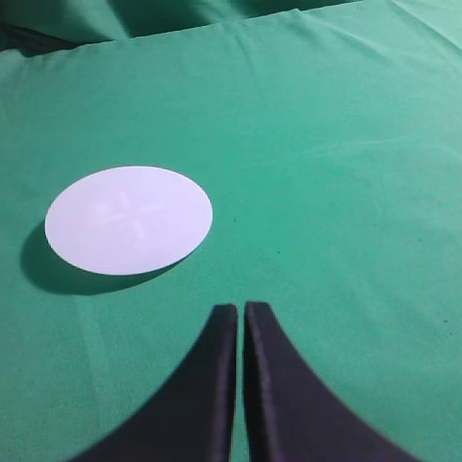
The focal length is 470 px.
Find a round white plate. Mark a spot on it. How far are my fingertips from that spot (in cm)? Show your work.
Where the fingertips would meet: at (242, 339), depth ≈ 12.0 cm
Round white plate: at (125, 220), depth ≈ 34.0 cm
Ahead = object depth - fingertip depth = 34.0 - 12.0 = 22.0 cm
Right of the fingertips ≈ -8.0 cm
Down from the fingertips ≈ -2.8 cm
Straight-line distance = √(ahead² + right² + down²) = √(22.0² + (-8.0)² + (-2.8)²) = 23.6 cm
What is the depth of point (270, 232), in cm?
32.5
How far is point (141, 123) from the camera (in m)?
0.462
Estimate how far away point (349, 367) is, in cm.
24.3
